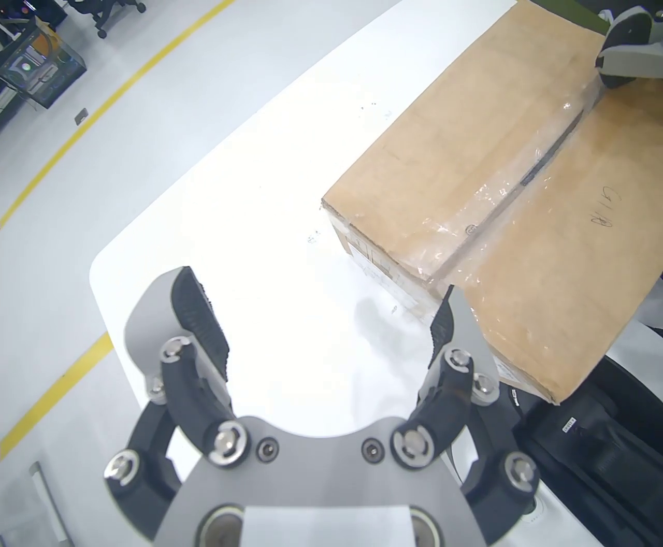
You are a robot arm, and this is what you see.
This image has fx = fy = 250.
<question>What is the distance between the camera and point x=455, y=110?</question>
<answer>~21.3 cm</answer>
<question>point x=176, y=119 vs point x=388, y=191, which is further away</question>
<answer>point x=176, y=119</answer>
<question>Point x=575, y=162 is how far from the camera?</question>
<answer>~18.2 cm</answer>
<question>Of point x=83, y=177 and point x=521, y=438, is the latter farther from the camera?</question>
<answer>no</answer>
